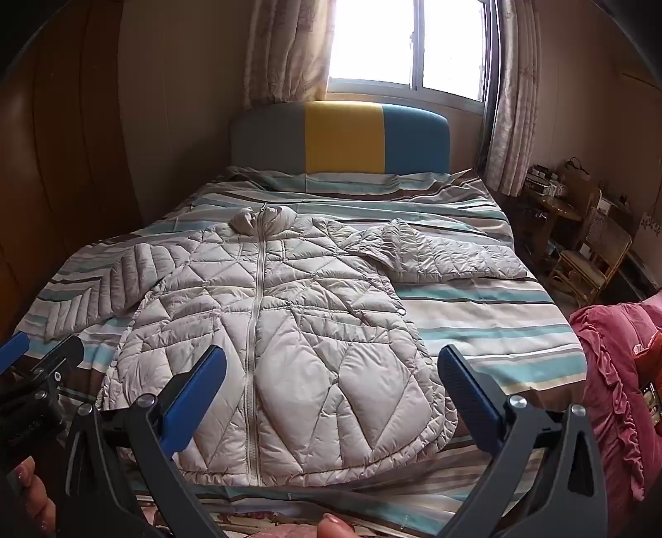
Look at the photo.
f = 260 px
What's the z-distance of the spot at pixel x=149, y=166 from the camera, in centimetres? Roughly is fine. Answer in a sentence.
The spot at pixel x=149, y=166 appears at a camera distance of 130 centimetres.
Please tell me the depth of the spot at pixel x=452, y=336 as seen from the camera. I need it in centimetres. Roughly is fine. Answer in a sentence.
The distance between the lens and the spot at pixel x=452, y=336 is 39 centimetres.
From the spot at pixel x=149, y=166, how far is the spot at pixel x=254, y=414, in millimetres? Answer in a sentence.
The direct distance between the spot at pixel x=149, y=166 and the spot at pixel x=254, y=414 works out to 1807 millimetres.
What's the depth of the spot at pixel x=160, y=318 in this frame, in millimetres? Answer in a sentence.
The z-distance from the camera to the spot at pixel x=160, y=318 is 342 millimetres.
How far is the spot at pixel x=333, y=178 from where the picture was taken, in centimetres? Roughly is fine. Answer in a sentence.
Looking through the camera, the spot at pixel x=333, y=178 is about 110 centimetres away.
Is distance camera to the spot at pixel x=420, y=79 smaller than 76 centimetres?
Nope
